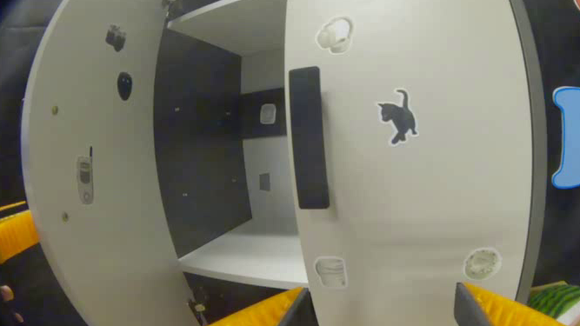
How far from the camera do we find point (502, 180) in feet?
0.657

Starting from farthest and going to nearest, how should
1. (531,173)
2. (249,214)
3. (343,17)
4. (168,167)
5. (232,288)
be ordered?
(249,214), (232,288), (168,167), (343,17), (531,173)

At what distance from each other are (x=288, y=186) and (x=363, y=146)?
1.208ft

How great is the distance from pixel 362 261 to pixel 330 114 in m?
0.172

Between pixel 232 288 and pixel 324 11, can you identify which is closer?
pixel 324 11

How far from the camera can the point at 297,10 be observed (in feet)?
0.866

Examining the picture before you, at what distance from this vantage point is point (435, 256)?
0.234m

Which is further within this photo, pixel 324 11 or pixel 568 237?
pixel 568 237

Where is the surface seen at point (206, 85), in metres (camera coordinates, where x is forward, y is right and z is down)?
(0.519, -0.175, -0.169)

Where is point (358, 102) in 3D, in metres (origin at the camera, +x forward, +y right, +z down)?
(0.249, 0.062, -0.065)

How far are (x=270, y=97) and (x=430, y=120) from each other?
1.435 ft

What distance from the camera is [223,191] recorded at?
56.3 cm

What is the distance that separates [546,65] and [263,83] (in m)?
0.687

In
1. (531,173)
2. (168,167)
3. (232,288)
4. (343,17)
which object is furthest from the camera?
(232,288)

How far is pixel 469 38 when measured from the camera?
19.9cm

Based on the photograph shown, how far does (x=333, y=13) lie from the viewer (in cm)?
24.9

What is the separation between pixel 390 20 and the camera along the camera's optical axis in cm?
22.8

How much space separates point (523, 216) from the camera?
0.192m

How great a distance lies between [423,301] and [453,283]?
0.041 meters

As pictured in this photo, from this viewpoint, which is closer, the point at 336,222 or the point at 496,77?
the point at 496,77

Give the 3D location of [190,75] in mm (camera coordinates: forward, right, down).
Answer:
(471, -195, -179)

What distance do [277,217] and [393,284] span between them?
0.388 metres

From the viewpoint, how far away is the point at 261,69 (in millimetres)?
614
